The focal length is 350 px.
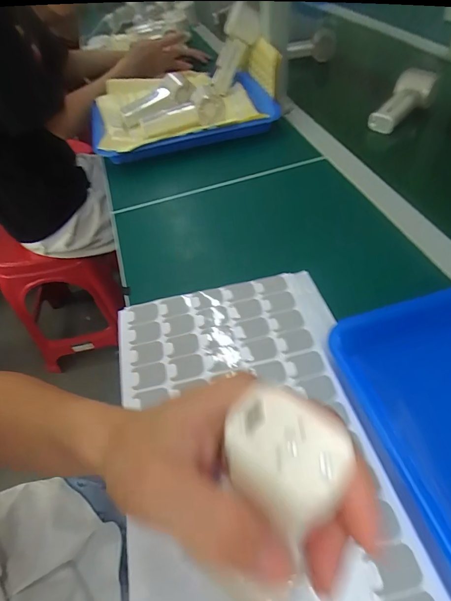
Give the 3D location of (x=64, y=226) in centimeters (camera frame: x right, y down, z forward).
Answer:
(-38.3, -17.6, 84.4)

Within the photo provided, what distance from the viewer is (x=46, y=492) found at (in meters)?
0.438

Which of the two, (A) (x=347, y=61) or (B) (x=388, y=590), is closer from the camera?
(B) (x=388, y=590)

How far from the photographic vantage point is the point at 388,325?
33.2 centimetres

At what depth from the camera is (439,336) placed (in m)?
0.329

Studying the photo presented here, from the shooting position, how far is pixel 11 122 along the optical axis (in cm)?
65.8

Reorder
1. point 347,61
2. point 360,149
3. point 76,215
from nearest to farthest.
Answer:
point 360,149
point 76,215
point 347,61

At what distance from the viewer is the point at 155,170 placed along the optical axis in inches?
25.39

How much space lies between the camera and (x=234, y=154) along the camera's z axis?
2.226 ft

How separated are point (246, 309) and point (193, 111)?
43.1 cm

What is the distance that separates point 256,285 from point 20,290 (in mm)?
842

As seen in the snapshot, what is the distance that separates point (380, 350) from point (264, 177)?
1.161ft

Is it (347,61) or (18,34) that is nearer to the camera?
(18,34)

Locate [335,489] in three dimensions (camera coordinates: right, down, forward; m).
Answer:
(0.033, 0.057, 0.107)

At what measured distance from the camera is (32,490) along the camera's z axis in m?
0.444

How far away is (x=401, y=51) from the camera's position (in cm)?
111.3

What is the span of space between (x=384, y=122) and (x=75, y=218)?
68.3cm

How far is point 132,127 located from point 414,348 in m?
0.619

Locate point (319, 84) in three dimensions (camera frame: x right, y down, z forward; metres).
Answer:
(0.256, -0.586, 0.961)

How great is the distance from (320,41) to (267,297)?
0.758m

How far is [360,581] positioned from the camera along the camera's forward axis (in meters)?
0.231

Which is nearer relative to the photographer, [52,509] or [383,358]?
[383,358]

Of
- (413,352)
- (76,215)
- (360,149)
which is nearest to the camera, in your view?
(413,352)
